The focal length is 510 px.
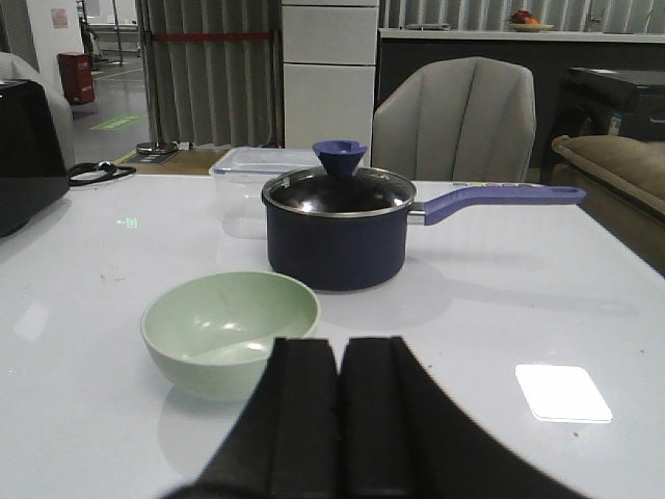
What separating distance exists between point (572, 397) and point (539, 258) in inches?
10.51

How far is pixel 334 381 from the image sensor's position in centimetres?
9.7

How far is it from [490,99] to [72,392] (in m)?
1.385

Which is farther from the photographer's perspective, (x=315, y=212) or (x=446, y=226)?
(x=446, y=226)

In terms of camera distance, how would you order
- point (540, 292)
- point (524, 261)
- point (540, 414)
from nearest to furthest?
point (540, 414) < point (540, 292) < point (524, 261)

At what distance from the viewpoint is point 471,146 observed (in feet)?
5.054

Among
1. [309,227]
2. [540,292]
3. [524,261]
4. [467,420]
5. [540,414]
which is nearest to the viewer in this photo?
[467,420]

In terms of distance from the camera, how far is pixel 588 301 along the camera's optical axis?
544 millimetres

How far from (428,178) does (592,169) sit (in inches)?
18.59

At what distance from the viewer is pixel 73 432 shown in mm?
356

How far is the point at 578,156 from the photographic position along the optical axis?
1.617 m

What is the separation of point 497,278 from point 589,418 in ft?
0.730

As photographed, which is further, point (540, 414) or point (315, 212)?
point (315, 212)

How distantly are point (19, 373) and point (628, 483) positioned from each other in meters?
0.449

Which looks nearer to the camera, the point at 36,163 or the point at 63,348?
the point at 63,348

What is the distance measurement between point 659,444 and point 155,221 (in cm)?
61.8

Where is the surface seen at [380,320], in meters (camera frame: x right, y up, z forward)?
(0.050, -0.081, 0.498)

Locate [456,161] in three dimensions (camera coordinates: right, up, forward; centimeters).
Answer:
(39.3, 23.3, 157.8)

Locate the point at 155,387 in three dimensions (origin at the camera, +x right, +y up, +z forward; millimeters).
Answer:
(-136, -117, 404)

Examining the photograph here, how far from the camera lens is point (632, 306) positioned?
53.6cm

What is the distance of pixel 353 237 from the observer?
51.7 cm

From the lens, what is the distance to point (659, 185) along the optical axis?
48.42 inches

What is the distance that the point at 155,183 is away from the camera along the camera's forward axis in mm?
874
